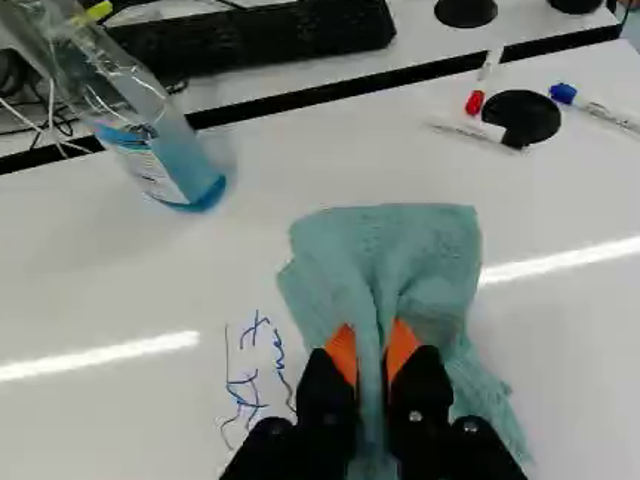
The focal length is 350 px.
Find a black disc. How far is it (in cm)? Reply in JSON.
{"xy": [465, 9], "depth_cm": 50.6}
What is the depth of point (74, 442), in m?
0.293
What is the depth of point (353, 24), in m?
0.472
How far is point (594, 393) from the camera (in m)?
0.282
